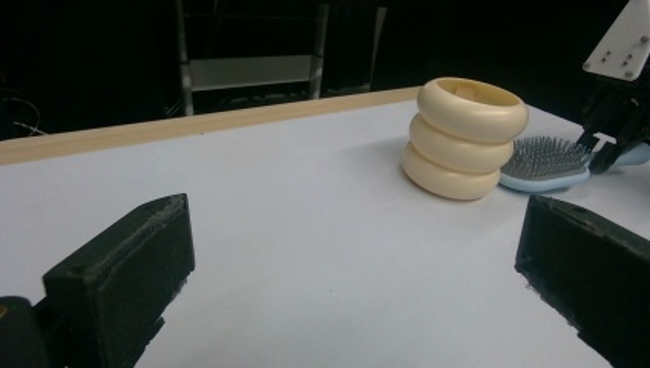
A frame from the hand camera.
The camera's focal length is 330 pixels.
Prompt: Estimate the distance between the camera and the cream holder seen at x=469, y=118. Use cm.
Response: Around 29 centimetres.

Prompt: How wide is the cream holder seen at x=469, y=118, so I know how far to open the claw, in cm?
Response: Around 9 centimetres.

